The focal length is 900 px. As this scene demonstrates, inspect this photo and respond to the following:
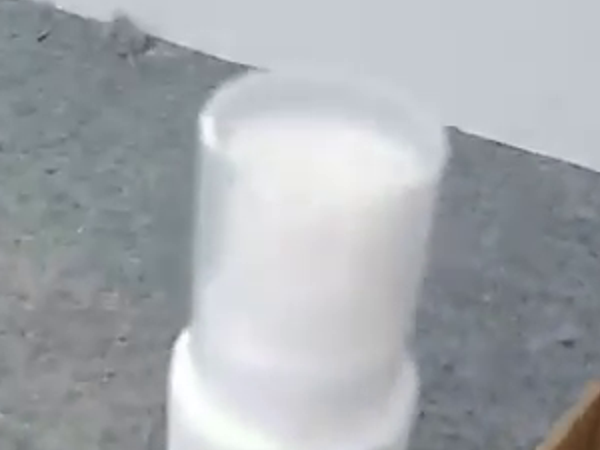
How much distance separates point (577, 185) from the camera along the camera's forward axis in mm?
468

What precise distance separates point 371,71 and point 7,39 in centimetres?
23.4

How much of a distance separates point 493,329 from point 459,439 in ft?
0.21

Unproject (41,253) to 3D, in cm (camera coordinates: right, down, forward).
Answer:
(-12.5, 1.4, 44.0)

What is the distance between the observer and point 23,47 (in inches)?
22.71

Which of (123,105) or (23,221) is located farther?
(123,105)

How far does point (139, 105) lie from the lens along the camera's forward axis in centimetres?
52.7

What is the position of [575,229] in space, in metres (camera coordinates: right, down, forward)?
(0.136, 0.002, 0.444)

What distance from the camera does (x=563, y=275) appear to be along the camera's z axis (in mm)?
420

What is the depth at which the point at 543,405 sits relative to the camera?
1.196 ft

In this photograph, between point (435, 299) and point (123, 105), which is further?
point (123, 105)

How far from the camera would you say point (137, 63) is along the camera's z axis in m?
0.56

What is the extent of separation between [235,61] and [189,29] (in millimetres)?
34

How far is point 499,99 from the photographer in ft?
1.58

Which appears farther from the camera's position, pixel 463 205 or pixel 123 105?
pixel 123 105

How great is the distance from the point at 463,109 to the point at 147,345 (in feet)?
0.72

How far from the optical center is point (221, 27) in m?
0.55

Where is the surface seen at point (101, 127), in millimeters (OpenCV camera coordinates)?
(-110, -54, 514)

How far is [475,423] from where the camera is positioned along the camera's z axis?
35.9cm

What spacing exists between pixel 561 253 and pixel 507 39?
112 mm

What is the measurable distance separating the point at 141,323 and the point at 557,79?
238 mm
